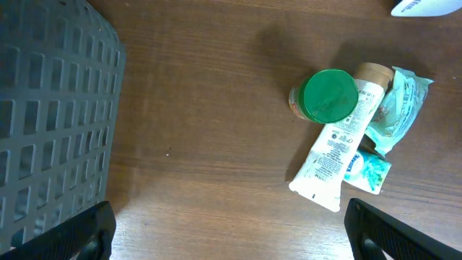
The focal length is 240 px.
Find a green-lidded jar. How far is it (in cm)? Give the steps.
Position in the image: (323, 100)
Edges: (312, 76), (338, 120)
Size in the image = sqrt((338 - 312)^2 + (120 - 76)^2) = 51 px
Real size ≈ 6.1 cm
Depth = focal length * real size / size in the image = 240 * 6.1 / 51 = 28.7 cm
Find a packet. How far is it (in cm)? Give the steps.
Position in the image: (395, 115)
Edges: (378, 152), (413, 73)
Size in the image = sqrt((413 - 378)^2 + (152 - 73)^2) = 86 px
Real size ≈ 11.7 cm
Depth = focal length * real size / size in the image = 240 * 11.7 / 86 = 32.7 cm
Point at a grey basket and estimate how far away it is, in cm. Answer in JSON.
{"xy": [63, 50], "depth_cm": 20.2}
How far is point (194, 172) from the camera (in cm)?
37.6
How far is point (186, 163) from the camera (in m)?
0.38
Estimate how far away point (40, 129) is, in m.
0.19
